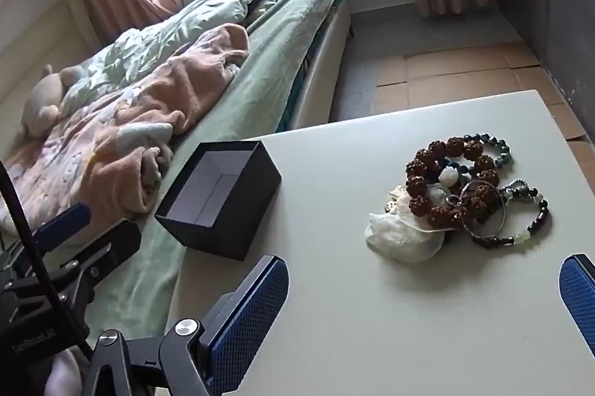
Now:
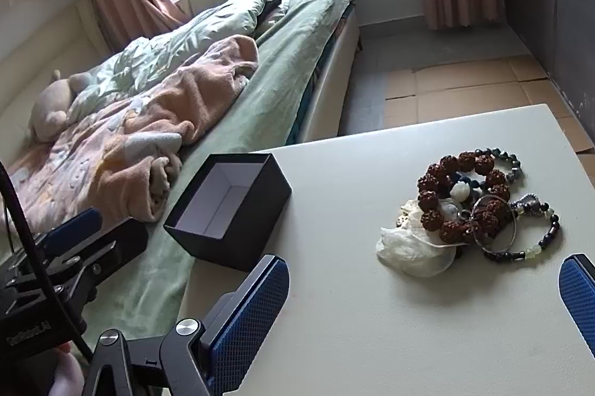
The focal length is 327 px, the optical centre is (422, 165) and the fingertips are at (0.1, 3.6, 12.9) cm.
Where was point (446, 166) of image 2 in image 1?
[435, 151]
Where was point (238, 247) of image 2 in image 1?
[228, 235]
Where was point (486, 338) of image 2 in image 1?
[476, 324]
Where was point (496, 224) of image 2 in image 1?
[485, 209]
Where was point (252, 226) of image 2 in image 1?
[242, 214]
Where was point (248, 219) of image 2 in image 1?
[238, 207]
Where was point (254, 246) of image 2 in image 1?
[244, 234]
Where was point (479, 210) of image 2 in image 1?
[467, 195]
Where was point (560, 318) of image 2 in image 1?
[551, 306]
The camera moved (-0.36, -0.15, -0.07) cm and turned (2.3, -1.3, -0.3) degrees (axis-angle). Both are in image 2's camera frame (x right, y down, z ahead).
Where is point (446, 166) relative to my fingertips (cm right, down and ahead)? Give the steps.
Match in image 1: (435, 151)
Lens distortion: small
With the camera's turn undone = (435, 151) rotated by (-2.3, 1.3, 0.3) degrees = (442, 164)
Parallax in x = 442 - 446 = -4 px, too small to triangulate
Depth ~ 30.9 cm
Right of the camera = (x - centre x) * depth / focal length = (446 - 422) * 30.9 / 327 = 2.3 cm
Down from the camera = (y - centre y) * depth / focal length = (166 - 165) * 30.9 / 327 = 0.1 cm
From the fingertips = (right, down, depth) - fingertips = (2.3, 0.1, 30.9) - (0.1, 3.6, 12.9) = (2.2, -3.5, 18.0) cm
Would closing now pinch that exact spot? no
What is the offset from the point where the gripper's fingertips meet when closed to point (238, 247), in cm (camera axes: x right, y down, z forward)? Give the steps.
Match in image 1: (228, 235)
Lens distortion: too large to triangulate
Depth ~ 26.5 cm
Right of the camera ~ -17.3 cm
Down from the camera ~ 7.7 cm
From the fingertips = (right, down, depth) - fingertips = (-17.3, 7.7, 26.5) - (0.1, 3.6, 12.9) = (-17.4, 4.1, 13.6) cm
Would closing now pinch that exact spot? no
